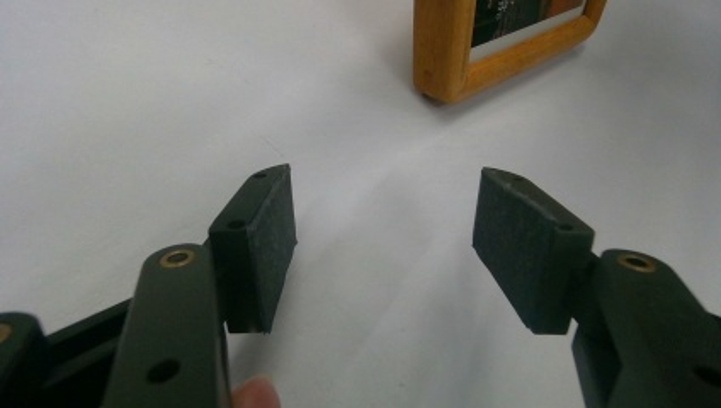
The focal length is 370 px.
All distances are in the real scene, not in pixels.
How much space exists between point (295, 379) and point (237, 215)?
5.2cm

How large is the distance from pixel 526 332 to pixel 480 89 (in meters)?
0.10

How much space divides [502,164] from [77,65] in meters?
0.17

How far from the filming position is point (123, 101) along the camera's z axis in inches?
5.11

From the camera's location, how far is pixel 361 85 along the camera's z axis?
160 millimetres

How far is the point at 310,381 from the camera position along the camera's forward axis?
0.330 ft

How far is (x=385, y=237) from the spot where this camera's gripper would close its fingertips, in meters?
0.03

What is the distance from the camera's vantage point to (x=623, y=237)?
15.1cm

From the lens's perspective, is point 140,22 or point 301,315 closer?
point 301,315

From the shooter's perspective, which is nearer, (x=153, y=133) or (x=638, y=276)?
(x=638, y=276)

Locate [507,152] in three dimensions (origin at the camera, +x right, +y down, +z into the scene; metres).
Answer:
(0.064, -0.023, 0.160)

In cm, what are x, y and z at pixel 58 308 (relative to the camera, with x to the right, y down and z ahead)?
(-7.9, 2.7, 9.6)

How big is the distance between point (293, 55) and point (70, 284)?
4.58 inches

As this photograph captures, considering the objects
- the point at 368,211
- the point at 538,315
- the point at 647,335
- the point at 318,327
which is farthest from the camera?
the point at 368,211

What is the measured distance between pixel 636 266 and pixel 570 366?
6.9 cm

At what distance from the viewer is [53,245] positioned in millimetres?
103

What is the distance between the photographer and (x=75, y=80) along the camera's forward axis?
0.13 meters

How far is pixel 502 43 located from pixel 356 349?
14.1cm

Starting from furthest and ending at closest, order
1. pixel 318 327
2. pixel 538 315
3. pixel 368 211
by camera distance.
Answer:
pixel 368 211
pixel 318 327
pixel 538 315

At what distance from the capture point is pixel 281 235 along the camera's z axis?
0.09m

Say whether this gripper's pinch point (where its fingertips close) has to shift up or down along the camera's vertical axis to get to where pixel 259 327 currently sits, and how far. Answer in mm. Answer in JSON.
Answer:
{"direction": "down", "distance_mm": 30}

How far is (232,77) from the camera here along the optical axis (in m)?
0.15

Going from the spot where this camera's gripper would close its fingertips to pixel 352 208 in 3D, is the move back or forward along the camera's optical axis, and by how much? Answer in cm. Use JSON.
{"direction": "forward", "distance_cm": 2.2}

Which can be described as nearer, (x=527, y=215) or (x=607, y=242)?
(x=527, y=215)

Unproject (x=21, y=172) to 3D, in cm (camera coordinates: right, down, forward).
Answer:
(-10.2, -1.0, 11.0)

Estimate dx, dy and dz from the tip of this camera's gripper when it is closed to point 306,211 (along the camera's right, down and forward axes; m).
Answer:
(-0.023, 0.007, 0.017)

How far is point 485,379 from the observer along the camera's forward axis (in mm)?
111
